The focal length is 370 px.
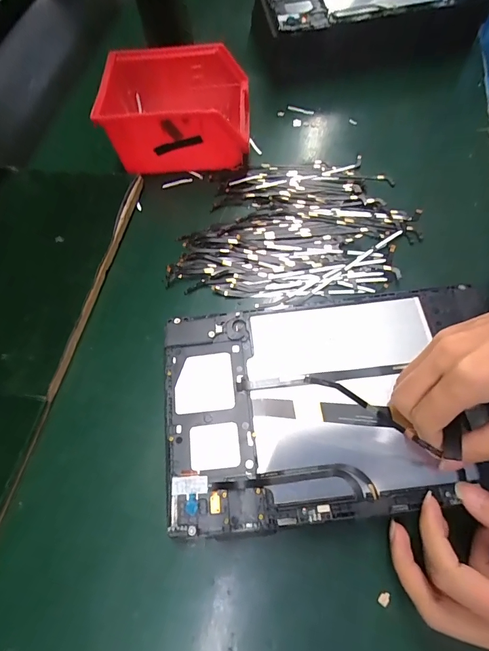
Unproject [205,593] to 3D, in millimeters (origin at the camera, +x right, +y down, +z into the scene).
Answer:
(-25, 171, 233)

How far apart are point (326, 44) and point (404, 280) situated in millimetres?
309

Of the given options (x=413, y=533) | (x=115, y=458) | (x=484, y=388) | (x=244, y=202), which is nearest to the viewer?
(x=484, y=388)

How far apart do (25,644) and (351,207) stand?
0.410m

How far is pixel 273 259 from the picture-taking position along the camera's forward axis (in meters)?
0.332

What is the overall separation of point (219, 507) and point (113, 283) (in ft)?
0.694

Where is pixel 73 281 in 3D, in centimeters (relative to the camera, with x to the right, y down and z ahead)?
(-15.4, -4.0, 33.0)

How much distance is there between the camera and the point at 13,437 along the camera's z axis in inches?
10.66

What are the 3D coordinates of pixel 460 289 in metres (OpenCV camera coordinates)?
(0.165, -0.027, 0.280)

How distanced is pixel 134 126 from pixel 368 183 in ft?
0.759

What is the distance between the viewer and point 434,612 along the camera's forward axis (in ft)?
0.648

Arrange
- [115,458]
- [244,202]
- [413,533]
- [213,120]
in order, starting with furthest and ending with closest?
[244,202] → [213,120] → [115,458] → [413,533]

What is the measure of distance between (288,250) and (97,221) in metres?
0.187

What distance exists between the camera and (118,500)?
261 mm

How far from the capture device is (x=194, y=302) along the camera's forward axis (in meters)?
0.320

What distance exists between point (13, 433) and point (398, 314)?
304mm

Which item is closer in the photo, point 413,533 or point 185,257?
point 413,533

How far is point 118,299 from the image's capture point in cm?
32.4

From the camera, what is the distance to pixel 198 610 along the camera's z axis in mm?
229

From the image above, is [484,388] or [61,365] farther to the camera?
[61,365]

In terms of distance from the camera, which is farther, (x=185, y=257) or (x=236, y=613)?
(x=185, y=257)

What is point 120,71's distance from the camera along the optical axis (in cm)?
37.8

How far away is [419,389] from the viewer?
218mm
